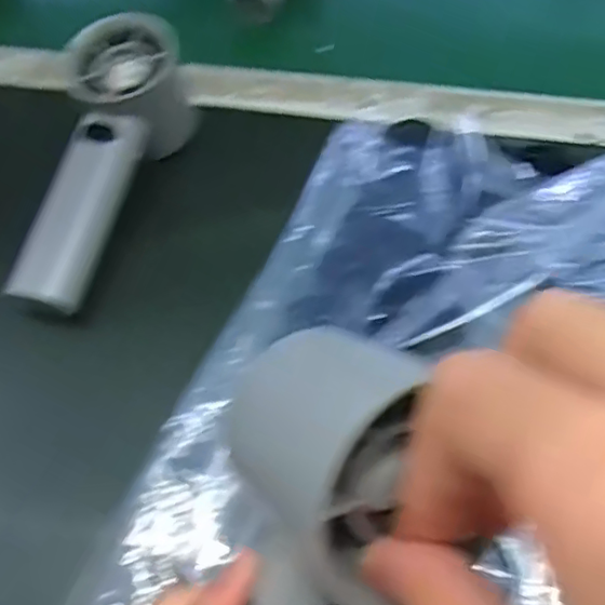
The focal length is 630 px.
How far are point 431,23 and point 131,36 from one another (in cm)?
37.4

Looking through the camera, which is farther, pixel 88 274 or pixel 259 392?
pixel 88 274

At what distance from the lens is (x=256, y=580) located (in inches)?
6.18

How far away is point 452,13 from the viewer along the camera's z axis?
2.024 feet

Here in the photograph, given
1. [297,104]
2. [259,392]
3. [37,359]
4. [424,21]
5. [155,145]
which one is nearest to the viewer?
[259,392]

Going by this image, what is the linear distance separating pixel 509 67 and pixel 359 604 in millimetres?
629

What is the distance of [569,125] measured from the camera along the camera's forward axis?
0.356 meters

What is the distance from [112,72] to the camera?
0.336 m

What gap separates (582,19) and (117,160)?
0.525 metres

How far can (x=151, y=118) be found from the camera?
35.2 centimetres

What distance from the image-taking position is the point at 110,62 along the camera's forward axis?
0.340 meters

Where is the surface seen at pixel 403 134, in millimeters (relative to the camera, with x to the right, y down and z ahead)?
(55, -92, 344)

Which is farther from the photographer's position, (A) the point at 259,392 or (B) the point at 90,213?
(B) the point at 90,213

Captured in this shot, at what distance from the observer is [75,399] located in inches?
23.07

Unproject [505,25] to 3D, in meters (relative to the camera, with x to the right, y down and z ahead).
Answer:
(0.203, -0.277, 0.629)

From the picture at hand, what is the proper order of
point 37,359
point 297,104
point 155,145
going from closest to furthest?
point 155,145
point 297,104
point 37,359

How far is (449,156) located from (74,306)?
19.6cm

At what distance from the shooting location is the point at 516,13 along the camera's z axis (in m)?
0.625

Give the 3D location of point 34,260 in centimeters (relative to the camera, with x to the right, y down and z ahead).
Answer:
(-12.6, -2.0, 30.1)

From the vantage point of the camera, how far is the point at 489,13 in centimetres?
62.0

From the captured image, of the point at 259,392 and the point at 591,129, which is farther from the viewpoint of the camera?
the point at 591,129

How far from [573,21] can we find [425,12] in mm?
154

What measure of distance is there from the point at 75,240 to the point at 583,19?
22.16 inches
